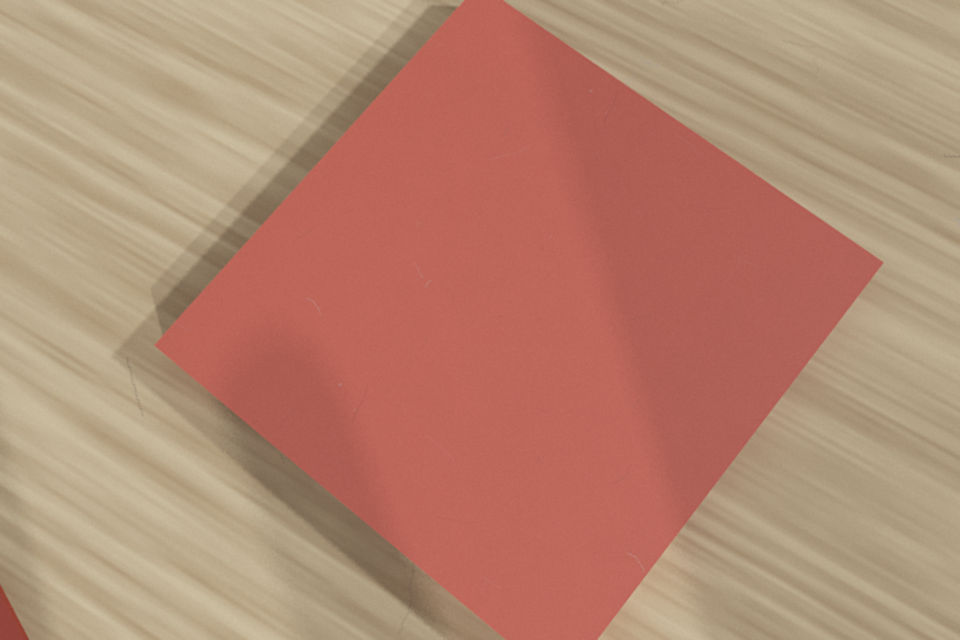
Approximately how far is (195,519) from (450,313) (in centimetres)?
6.5

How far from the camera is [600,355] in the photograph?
0.231 metres

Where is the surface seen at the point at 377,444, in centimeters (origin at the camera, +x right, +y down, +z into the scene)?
(-2.0, 2.4, 22.8)

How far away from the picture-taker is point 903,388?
0.773 ft

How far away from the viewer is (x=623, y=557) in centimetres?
22.0

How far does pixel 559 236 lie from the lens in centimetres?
23.8

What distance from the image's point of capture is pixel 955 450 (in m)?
0.232

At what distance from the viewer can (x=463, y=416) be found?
0.751ft

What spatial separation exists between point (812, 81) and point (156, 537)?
167 millimetres

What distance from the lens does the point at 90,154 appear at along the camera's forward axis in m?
0.259

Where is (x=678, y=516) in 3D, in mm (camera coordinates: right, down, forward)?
(37, 37, 222)

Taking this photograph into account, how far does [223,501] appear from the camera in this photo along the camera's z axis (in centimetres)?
23.6

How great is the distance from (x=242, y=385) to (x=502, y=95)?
0.081 m

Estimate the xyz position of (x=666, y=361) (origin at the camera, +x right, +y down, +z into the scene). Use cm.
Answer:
(3.6, 0.8, 23.0)

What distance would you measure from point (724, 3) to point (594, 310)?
80mm

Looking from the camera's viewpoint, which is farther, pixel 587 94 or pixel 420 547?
pixel 587 94

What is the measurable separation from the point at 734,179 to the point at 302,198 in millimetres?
88

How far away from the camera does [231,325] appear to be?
237 millimetres
